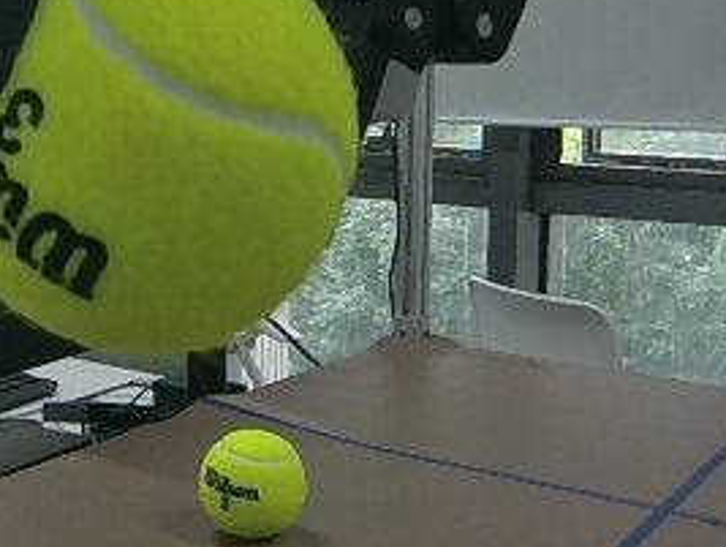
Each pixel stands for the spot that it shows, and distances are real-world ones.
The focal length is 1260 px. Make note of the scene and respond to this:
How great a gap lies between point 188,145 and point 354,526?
2.329 ft

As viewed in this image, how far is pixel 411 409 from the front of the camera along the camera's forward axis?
1.144 meters

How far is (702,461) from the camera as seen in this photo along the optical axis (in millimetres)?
1053

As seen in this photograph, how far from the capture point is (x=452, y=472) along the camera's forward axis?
3.218ft

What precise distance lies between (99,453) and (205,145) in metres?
0.829

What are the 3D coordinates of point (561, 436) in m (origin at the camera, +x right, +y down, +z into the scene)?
(0.161, 0.133, 1.097)

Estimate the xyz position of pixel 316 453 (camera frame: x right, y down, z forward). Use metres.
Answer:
(-0.037, 0.138, 1.004)

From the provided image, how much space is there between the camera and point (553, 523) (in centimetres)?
89.2

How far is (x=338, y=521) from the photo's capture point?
0.867m

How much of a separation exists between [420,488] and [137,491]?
203mm

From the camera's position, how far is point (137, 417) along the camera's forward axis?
1.271 meters

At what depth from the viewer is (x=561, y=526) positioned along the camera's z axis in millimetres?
887

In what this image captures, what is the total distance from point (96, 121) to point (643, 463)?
0.917 metres

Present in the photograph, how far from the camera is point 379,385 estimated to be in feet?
4.014

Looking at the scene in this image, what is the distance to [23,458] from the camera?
1.064 m

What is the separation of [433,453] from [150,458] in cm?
22.2

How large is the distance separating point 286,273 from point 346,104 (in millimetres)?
27

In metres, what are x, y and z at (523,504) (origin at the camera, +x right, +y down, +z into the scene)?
(0.109, 0.159, 0.924)
